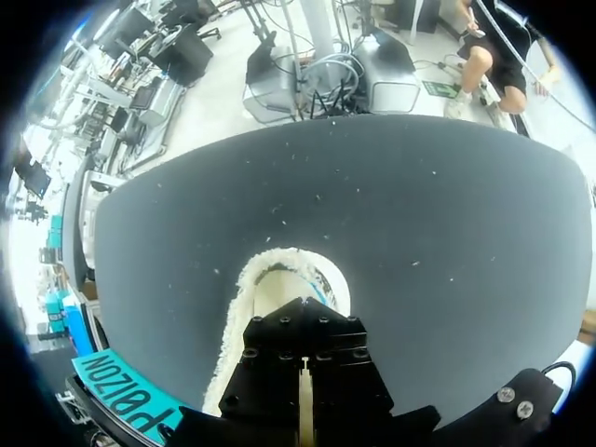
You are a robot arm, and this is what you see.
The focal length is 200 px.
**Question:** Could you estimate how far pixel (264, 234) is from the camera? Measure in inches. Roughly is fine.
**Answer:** around 6 inches

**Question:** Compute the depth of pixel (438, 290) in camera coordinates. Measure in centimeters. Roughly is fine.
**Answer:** around 13 centimeters

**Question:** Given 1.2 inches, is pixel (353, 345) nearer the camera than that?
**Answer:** no

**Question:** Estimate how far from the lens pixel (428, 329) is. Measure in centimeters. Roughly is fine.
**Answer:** around 13 centimeters

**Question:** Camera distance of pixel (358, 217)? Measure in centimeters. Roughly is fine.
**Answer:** around 15 centimeters

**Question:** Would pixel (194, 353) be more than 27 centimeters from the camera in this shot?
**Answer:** no

